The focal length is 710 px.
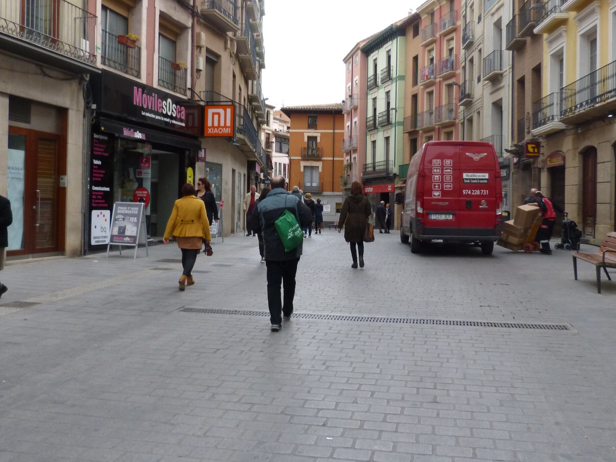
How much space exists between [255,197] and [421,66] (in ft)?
95.9

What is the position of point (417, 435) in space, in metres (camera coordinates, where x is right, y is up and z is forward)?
(0.64, -1.20, 4.21)

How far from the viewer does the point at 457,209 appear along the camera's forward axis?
56.6 ft

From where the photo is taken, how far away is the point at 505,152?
33923 millimetres

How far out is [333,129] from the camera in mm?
77947

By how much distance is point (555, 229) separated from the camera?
26.7 metres

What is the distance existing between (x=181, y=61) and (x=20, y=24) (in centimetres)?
895

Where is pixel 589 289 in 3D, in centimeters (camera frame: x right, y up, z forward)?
(435, -90, 1097)

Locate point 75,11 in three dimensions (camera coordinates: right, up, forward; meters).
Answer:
(-5.04, 4.74, 15.15)

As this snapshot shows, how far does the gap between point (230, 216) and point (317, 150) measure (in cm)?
5016

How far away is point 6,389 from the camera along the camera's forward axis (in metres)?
5.04

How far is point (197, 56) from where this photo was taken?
2287 cm

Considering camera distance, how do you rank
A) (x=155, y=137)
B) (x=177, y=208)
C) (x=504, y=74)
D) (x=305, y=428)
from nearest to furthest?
(x=305, y=428), (x=177, y=208), (x=155, y=137), (x=504, y=74)

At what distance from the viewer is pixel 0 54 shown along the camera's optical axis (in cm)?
1269

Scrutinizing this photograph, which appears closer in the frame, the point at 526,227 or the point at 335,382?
the point at 335,382

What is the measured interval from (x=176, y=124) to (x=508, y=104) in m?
18.5

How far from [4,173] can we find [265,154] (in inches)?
1757

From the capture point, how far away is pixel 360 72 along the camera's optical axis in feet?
215

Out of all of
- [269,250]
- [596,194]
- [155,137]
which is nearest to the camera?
[269,250]

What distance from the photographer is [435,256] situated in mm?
17791

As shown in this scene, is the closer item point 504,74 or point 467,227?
point 467,227

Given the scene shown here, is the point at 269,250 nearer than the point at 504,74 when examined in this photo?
Yes

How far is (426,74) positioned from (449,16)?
4539mm
